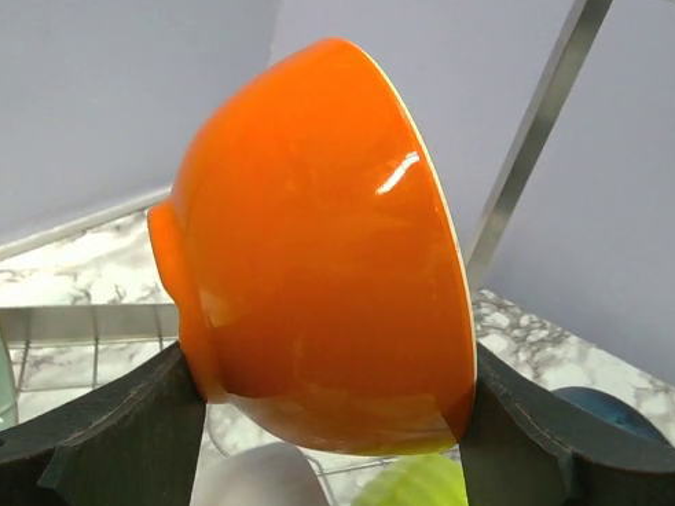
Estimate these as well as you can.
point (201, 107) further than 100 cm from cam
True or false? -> False
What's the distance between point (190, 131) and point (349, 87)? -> Approximately 55.2 cm
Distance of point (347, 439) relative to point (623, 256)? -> Approximately 52.3 cm
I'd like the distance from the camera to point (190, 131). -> Approximately 62.6 cm
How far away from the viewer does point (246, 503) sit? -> Approximately 17.2 cm
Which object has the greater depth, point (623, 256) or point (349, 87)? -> Point (623, 256)
